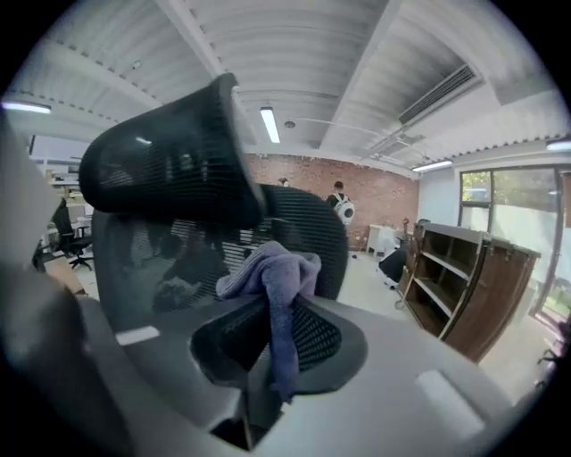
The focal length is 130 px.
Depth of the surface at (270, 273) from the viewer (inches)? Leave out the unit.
3.5
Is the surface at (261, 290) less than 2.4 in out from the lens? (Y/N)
N
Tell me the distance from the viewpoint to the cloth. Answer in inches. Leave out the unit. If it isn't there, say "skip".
3.6
